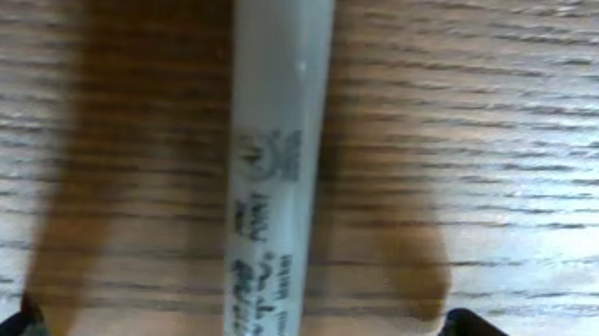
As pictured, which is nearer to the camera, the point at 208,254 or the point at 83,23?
the point at 83,23

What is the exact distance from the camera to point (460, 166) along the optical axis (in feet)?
0.285

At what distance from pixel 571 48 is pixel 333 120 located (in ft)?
0.108

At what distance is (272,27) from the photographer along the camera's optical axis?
0.214ft

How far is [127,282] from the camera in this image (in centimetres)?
9.2

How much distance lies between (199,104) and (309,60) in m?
0.018

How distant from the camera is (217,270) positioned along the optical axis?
93 millimetres

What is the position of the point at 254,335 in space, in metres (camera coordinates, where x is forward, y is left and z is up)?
(0.084, 0.007, -0.024)

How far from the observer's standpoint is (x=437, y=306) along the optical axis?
101 millimetres

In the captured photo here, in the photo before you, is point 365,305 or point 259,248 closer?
point 259,248

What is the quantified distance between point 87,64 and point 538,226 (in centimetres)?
7.2

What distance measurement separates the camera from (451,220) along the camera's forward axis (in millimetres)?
92

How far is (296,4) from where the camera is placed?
6.5 centimetres

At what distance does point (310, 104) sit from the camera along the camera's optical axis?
0.231 ft

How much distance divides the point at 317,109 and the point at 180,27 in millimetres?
20

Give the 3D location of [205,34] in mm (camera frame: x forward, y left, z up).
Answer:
(72, 12, 17)

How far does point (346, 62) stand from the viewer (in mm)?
76

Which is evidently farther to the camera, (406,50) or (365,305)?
(365,305)

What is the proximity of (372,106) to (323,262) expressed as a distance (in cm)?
2.8

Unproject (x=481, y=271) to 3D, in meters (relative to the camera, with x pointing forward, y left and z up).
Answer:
(0.098, -0.030, -0.017)

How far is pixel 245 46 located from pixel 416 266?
0.049m
